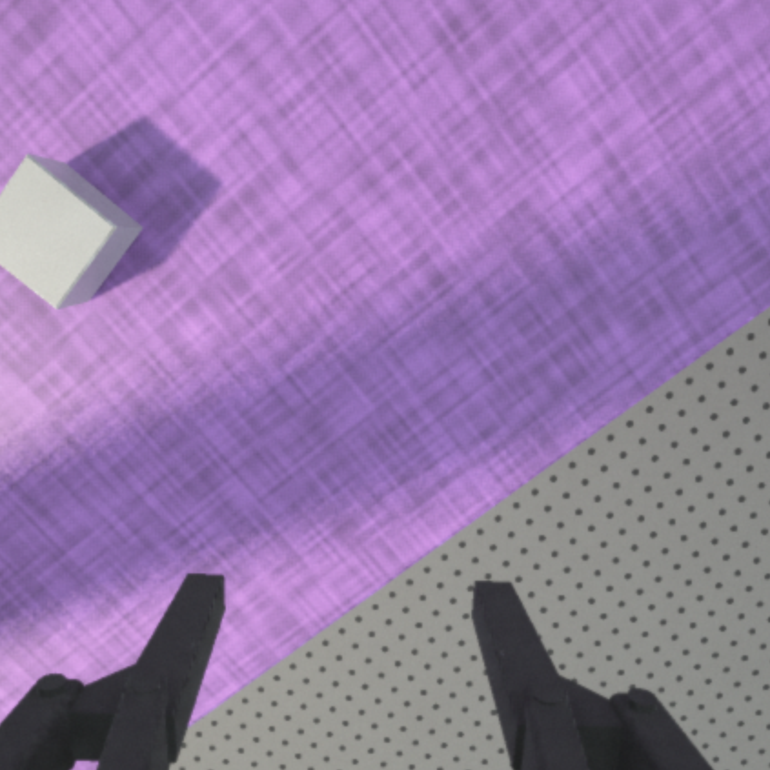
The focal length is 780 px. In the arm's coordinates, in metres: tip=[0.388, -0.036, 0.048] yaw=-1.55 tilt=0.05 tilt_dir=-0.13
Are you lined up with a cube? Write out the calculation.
Cube: at (55, 232)
Where the gripper would land: (350, 436)
Gap right in the image ≈ -0.095 m
Gap up in the image ≈ 0.073 m
Image right, in the arm's axes = (cos(yaw), sin(yaw)) = (cos(-1.55), sin(-1.55)) = (0.021, -1.000)
Image up, in the arm's axes = (-sin(yaw), cos(yaw)) = (1.000, 0.021)
Move = gap right × image right + gap up × image up = -0.095 × (0.021, -1.000) + 0.073 × (1.000, 0.021) = (0.071, 0.097) m
Target = tip + move = (0.388, -0.036) + (0.071, 0.097) = (0.459, 0.061) m
Distance to move = √(0.071² + 0.097²) = 0.120 m
Lined up (within 0.02 m)? 0.120 ≥ 0.02, so no
